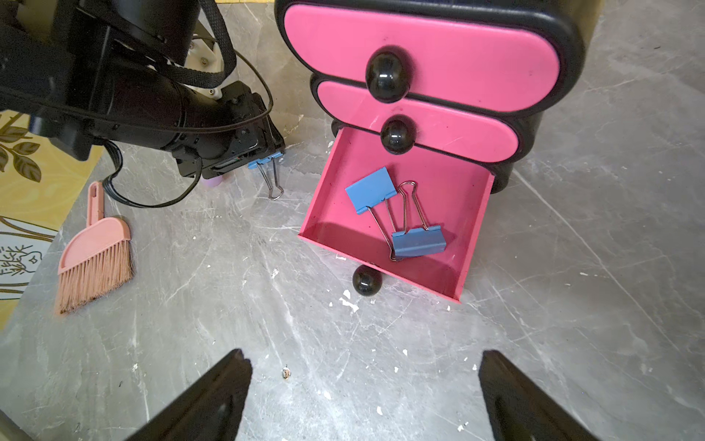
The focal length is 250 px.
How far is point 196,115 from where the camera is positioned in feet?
0.718

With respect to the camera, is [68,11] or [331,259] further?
[331,259]

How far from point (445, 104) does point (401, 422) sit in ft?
0.861

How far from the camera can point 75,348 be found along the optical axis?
34.2 centimetres

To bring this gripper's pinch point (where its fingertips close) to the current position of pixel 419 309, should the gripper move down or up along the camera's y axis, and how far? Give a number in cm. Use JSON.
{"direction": "down", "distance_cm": 3.5}

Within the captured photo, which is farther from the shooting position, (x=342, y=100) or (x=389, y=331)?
(x=389, y=331)

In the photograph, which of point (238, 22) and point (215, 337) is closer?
point (215, 337)

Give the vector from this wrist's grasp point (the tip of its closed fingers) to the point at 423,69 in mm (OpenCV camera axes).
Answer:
(39, -139, 59)

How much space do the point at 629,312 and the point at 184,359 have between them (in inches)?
18.44

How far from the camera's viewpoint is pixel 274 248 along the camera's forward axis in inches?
12.44

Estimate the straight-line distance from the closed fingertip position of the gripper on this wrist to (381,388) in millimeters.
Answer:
184

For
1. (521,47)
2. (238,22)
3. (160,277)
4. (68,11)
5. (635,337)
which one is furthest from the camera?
(238,22)

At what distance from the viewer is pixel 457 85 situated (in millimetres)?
155

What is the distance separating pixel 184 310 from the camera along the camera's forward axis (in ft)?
1.051

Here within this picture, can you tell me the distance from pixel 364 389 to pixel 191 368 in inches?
8.33

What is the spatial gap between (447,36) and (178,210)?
15.92 inches

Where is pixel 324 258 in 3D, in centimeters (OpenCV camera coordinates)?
(-4.2, 4.1, 29.8)

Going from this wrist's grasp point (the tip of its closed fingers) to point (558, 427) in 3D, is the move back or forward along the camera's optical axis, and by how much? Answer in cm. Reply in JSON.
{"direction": "back", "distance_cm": 3.5}

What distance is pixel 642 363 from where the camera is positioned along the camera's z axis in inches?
8.22

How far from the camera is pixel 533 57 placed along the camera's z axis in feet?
0.397

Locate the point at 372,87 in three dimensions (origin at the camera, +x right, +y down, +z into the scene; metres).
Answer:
(0.008, -0.079, 0.157)

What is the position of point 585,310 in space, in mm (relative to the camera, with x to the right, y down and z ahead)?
(208, 76, 228)

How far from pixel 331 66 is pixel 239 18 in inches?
16.82

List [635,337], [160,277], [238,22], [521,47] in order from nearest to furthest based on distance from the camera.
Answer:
1. [521,47]
2. [635,337]
3. [160,277]
4. [238,22]

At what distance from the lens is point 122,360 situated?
0.320 metres

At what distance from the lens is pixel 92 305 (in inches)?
14.01

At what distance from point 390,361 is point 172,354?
27.0 centimetres
